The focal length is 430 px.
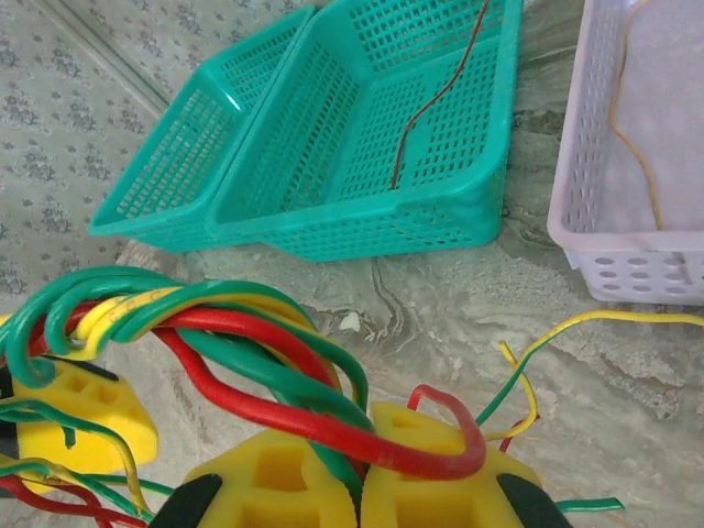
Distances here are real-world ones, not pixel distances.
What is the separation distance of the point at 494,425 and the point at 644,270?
0.12 meters

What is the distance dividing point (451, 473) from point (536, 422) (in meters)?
0.22

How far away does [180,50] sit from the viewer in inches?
28.25

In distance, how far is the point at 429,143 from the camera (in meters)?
0.43

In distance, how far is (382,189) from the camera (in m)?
0.44

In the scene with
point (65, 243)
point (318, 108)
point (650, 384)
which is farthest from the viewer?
point (65, 243)

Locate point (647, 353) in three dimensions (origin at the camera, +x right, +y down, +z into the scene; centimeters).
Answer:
(16.4, 5.0, 23.7)

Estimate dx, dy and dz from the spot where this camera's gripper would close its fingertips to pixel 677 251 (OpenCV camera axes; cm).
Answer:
(13.6, -4.1, 8.7)

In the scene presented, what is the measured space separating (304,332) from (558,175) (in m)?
0.21

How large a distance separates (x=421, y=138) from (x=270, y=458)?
417 millimetres

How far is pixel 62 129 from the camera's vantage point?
70.3 cm

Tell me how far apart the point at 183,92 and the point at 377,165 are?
0.39 meters

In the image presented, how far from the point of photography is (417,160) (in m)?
0.43

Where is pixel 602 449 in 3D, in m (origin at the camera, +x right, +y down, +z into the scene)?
(0.131, 0.098, 0.224)

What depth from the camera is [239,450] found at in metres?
0.07

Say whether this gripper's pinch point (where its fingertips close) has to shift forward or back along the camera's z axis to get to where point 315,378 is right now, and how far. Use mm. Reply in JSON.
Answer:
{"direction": "back", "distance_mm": 28}

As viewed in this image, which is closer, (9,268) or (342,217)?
(342,217)

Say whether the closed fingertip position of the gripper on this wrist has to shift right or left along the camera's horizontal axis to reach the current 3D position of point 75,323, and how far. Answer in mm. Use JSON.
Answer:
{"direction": "left", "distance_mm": 46}

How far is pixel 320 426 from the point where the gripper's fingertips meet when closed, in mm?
42

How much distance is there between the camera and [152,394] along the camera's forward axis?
1.507ft

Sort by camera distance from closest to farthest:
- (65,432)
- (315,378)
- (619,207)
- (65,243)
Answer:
(315,378) < (65,432) < (619,207) < (65,243)

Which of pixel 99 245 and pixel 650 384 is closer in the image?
pixel 650 384

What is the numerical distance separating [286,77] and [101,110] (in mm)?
473

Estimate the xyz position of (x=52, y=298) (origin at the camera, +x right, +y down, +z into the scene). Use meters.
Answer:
(-0.049, 0.006, 0.070)

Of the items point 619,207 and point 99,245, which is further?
point 99,245

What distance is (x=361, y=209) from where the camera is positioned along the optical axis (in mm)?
271

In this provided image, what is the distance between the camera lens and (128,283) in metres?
0.07
